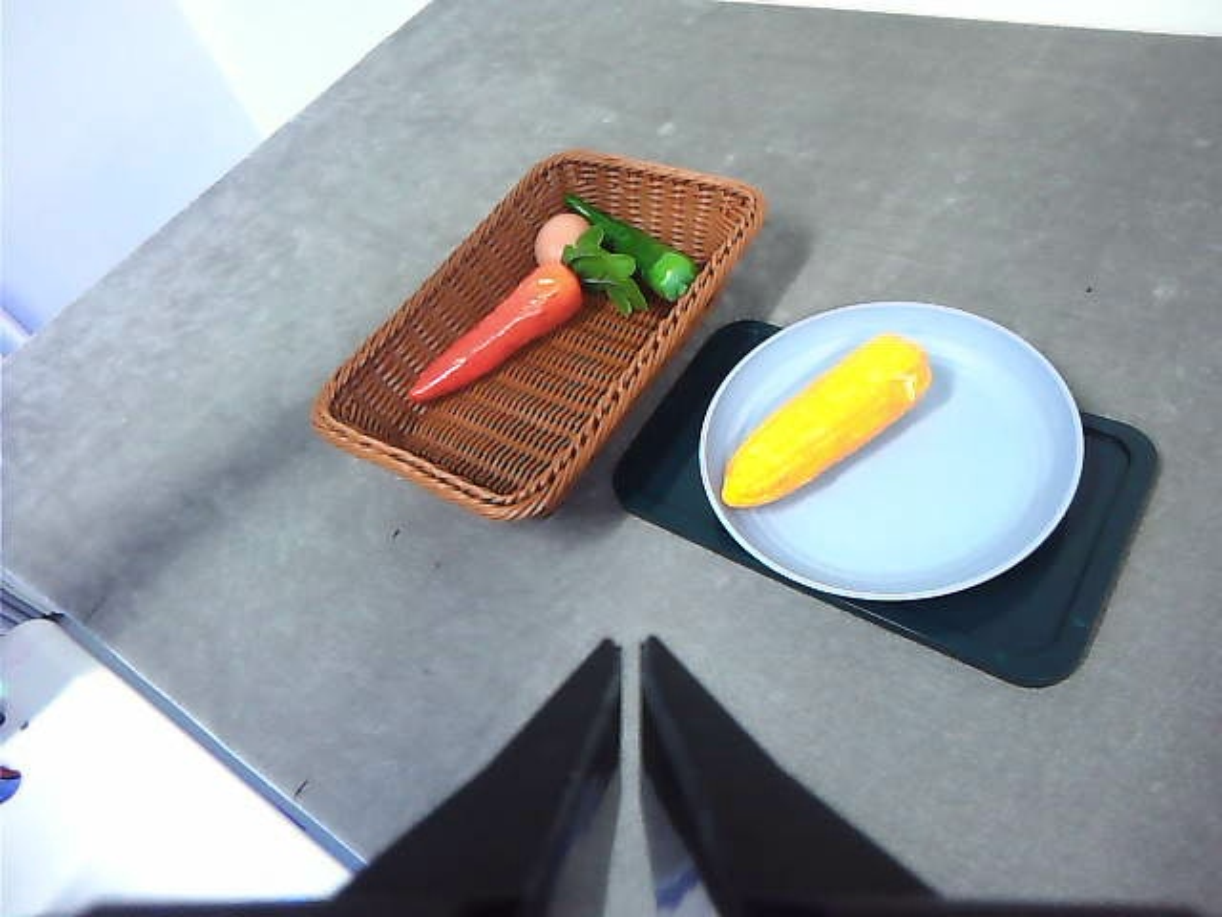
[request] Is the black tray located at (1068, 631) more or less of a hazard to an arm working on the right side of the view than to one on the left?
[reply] More
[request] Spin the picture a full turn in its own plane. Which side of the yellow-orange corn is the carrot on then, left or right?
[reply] Left
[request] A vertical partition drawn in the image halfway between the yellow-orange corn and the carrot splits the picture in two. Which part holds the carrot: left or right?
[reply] Left
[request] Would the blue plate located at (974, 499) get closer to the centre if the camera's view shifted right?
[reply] Yes
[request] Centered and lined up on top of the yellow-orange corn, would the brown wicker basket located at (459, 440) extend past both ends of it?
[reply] Yes
